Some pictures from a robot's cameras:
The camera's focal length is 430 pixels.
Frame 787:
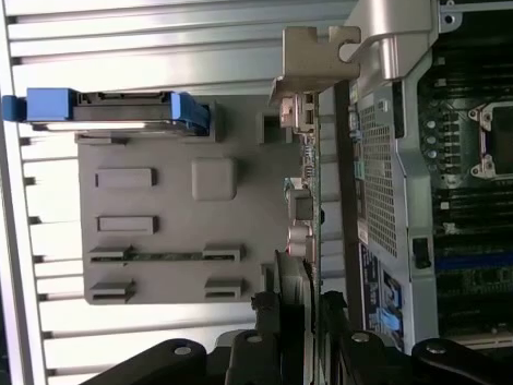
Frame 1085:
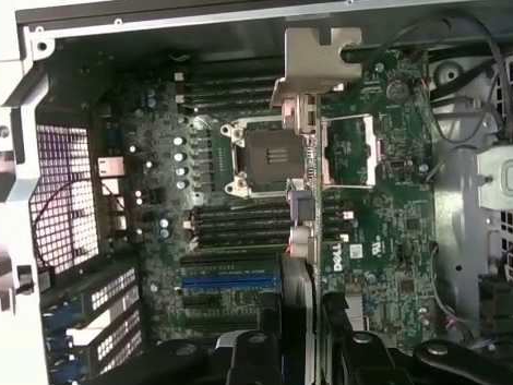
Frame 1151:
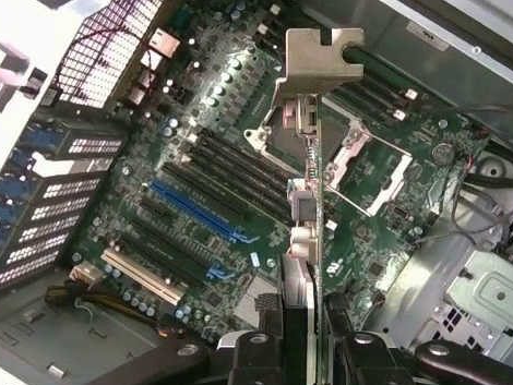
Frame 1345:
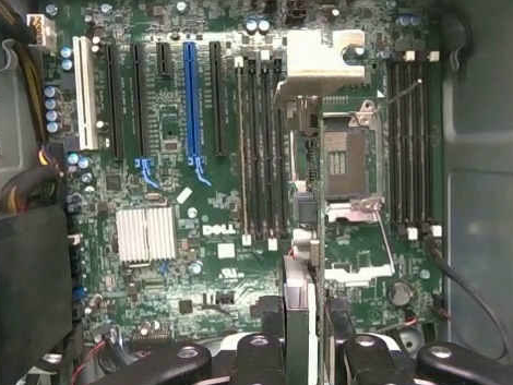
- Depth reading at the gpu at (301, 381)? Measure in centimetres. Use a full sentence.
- The gpu at (301, 381) lies at roughly 12.8 centimetres from the camera.
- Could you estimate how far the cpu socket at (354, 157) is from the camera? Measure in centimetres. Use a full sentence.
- Seen from the camera, the cpu socket at (354, 157) lies at a depth of 35.1 centimetres.
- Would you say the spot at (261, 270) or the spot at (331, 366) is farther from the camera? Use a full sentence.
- Of the spot at (261, 270) and the spot at (331, 366), the more distant from the viewpoint is the spot at (261, 270).
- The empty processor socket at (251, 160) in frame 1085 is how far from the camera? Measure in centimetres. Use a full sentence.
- Looking through the camera, the empty processor socket at (251, 160) in frame 1085 is about 40.3 centimetres away.
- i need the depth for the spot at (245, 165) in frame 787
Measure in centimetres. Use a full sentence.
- The estimated depth of the spot at (245, 165) in frame 787 from the camera is 42.9 centimetres.
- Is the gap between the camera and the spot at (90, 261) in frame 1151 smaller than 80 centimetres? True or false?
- True
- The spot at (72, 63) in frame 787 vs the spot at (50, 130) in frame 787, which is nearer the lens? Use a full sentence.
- For the spot at (72, 63) in frame 787 versus the spot at (50, 130) in frame 787, closer to the camera is the spot at (50, 130) in frame 787.
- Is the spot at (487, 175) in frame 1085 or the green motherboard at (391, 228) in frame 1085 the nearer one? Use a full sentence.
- The nearer to the camera, of the spot at (487, 175) in frame 1085 and the green motherboard at (391, 228) in frame 1085, is the spot at (487, 175) in frame 1085.
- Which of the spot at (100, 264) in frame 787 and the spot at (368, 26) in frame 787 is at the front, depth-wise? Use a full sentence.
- In the comparison between the spot at (100, 264) in frame 787 and the spot at (368, 26) in frame 787, the closer to the camera is the spot at (368, 26) in frame 787.
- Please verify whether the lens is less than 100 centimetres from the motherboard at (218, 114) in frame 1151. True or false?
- True
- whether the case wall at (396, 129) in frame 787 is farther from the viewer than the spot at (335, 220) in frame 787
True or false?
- False
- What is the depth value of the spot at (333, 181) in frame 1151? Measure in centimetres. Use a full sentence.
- The picture puts the spot at (333, 181) in frame 1151 at a depth of 38.7 centimetres.
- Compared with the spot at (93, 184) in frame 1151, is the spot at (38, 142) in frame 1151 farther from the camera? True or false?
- False
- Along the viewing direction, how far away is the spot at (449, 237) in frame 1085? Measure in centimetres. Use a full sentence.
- The spot at (449, 237) in frame 1085 has a depth from the camera of 40.4 centimetres.
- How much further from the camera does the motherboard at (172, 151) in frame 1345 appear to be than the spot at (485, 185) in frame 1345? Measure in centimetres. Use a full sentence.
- The additional distance from the camera to the motherboard at (172, 151) in frame 1345, beyond the spot at (485, 185) in frame 1345, is 5.0 centimetres.
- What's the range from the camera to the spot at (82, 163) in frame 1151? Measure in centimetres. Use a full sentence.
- The camera is separated from the spot at (82, 163) in frame 1151 by 35.8 centimetres.
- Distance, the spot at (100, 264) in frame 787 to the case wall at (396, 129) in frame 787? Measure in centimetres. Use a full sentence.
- The distance of the spot at (100, 264) in frame 787 from the case wall at (396, 129) in frame 787 is about 29.7 centimetres.
